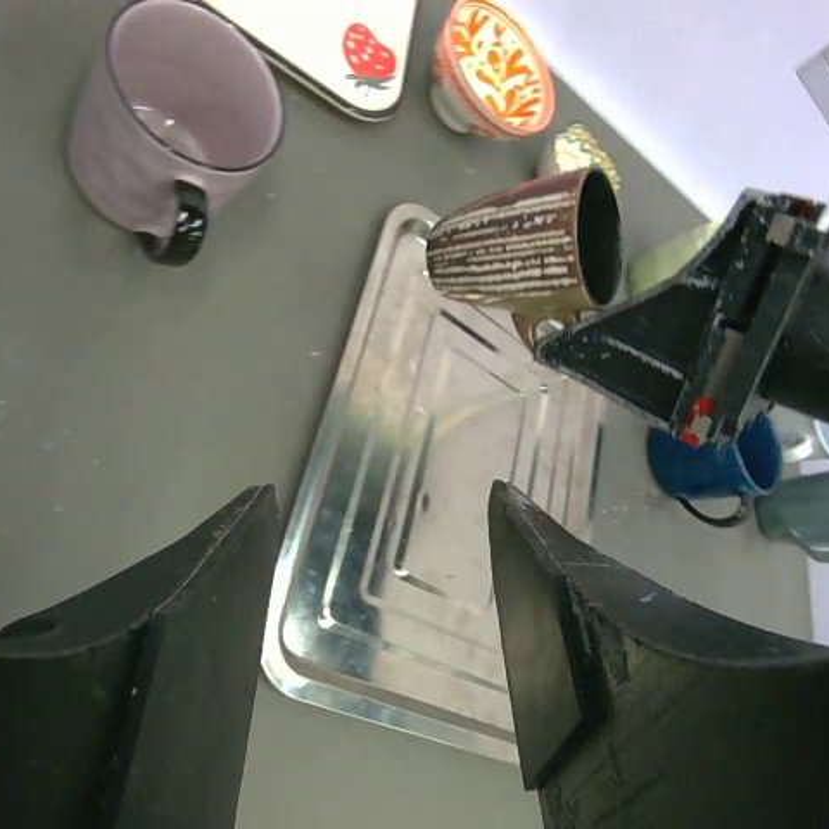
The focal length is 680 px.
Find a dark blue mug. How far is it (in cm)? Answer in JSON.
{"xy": [710, 474], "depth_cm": 59.3}
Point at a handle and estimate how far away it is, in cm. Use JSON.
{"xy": [182, 246], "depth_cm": 31.2}
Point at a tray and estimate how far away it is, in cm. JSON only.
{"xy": [380, 634], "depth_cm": 40.9}
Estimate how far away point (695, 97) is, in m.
0.722
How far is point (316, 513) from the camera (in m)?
0.400
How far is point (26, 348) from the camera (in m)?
0.324
